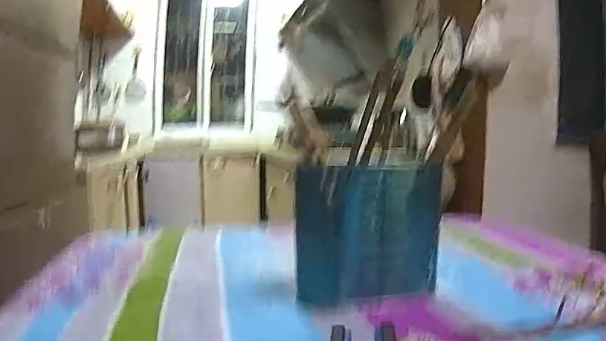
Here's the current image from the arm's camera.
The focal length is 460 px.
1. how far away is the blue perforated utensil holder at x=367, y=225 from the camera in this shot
roughly 16.5 inches
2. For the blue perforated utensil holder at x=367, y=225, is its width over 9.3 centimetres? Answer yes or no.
yes
